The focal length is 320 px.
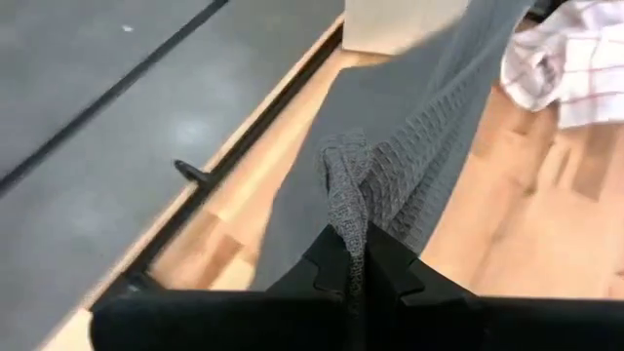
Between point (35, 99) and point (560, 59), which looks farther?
point (35, 99)

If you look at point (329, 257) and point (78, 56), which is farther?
point (78, 56)

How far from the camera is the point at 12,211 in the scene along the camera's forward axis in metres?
1.282

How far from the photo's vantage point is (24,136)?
4.693ft

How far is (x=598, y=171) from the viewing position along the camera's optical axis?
0.536 m

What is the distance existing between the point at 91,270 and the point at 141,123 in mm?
660

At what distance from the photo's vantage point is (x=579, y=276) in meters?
0.464

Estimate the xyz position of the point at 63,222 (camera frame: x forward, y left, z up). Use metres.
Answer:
(1.261, 1.014, -0.180)

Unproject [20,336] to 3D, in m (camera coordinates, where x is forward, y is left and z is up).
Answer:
(1.088, 1.019, -0.550)

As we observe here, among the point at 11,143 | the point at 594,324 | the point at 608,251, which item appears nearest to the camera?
the point at 594,324

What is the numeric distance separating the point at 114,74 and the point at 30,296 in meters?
1.053

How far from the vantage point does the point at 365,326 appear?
0.274ft

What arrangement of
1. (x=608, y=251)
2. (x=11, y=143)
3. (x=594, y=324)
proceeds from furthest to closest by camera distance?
(x=11, y=143)
(x=608, y=251)
(x=594, y=324)

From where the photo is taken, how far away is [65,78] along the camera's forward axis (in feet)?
5.145

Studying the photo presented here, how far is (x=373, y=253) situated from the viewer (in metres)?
0.077

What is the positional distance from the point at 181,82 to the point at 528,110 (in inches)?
57.52

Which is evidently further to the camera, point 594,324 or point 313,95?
point 313,95

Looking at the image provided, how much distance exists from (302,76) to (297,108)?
77 millimetres

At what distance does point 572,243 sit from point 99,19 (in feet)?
7.396

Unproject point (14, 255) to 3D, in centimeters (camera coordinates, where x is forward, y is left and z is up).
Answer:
(120.4, 115.7, -29.9)

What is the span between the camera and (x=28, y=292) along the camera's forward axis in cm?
114.8

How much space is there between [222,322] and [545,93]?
0.762 metres

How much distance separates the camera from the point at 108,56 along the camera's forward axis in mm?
1631
